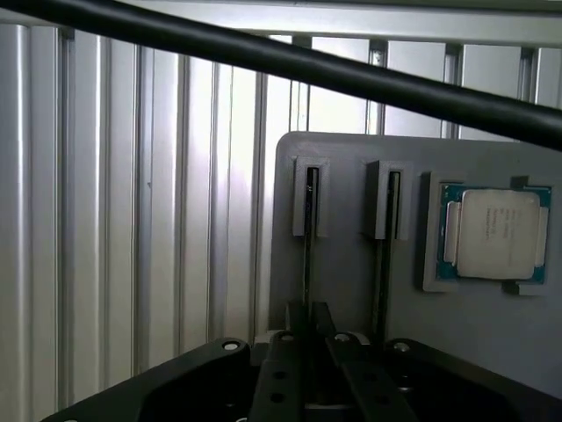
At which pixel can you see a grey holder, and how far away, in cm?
(348, 281), 17.5 cm

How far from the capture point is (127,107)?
179mm

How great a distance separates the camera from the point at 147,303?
184mm

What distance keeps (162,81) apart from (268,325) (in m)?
0.14

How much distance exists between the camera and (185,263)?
0.18 m

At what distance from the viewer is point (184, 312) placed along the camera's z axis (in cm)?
18.4

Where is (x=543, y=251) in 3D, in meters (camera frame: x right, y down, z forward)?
(0.126, 0.018, 0.164)

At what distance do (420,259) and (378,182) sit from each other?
2.05 inches

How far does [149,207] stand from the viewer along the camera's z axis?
182 millimetres

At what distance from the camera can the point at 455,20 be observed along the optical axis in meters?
0.18

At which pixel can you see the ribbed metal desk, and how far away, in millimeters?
(133, 220), 181 millimeters

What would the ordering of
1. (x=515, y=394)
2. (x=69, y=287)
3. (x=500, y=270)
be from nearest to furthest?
(x=515, y=394), (x=500, y=270), (x=69, y=287)

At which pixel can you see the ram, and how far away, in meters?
(309, 264), 0.171 meters

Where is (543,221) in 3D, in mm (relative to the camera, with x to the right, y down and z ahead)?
(125, 3, 162)

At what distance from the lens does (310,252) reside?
170 millimetres

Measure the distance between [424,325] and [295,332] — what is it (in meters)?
0.09

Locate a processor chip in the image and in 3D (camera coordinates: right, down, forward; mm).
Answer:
[495,234], at (101, 9, 161)

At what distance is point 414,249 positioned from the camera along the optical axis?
17.4 centimetres

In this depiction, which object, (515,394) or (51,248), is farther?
(51,248)

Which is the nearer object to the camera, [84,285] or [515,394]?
[515,394]

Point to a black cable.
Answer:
(307,62)

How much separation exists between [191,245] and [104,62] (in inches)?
4.14
